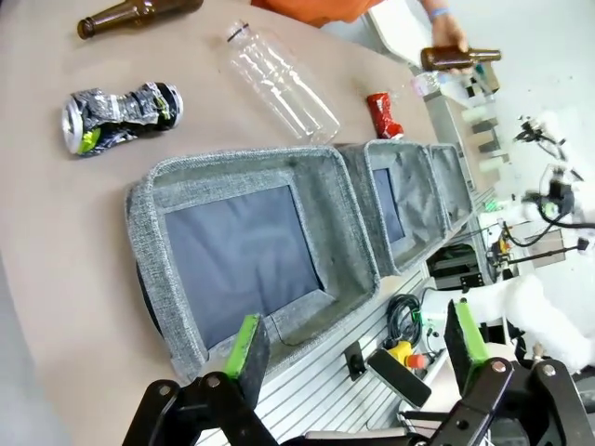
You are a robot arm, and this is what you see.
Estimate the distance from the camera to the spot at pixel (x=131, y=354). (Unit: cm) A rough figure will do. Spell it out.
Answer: twenty-nine centimetres
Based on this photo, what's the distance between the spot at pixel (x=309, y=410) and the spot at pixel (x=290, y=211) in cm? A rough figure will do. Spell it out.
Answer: forty-two centimetres
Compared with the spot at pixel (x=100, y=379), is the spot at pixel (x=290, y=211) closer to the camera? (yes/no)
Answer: no
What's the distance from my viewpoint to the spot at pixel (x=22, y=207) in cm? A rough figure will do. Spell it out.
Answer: twenty-four centimetres
